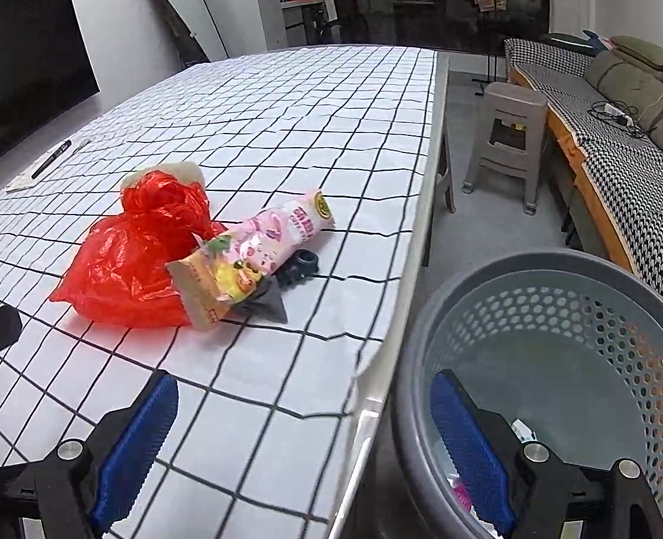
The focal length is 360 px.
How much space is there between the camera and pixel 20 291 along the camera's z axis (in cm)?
25.7

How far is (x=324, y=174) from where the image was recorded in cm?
33.2

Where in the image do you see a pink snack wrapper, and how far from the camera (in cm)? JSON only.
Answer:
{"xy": [267, 250], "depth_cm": 20.9}

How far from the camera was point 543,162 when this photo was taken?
1509 millimetres

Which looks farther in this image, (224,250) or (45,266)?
(45,266)

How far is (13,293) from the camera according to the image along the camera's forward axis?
25.7cm

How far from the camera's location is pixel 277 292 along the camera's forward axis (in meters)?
0.204

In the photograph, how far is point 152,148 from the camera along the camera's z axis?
462mm

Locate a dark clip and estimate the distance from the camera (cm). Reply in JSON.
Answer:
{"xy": [298, 266], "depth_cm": 22.6}

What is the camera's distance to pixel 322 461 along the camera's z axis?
0.461 ft

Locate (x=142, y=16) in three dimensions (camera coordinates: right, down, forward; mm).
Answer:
(-1098, -1565, 1588)

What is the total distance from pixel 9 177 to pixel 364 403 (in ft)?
5.613

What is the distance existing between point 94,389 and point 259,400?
110 mm

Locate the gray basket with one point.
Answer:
(656, 309)

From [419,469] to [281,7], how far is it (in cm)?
290.6

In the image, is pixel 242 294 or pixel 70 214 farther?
pixel 70 214

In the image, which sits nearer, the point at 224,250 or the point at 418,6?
the point at 224,250

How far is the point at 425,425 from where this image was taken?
0.585ft

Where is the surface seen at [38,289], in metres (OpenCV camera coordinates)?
(-0.269, 0.015, 0.256)

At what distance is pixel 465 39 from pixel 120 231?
12.613 feet
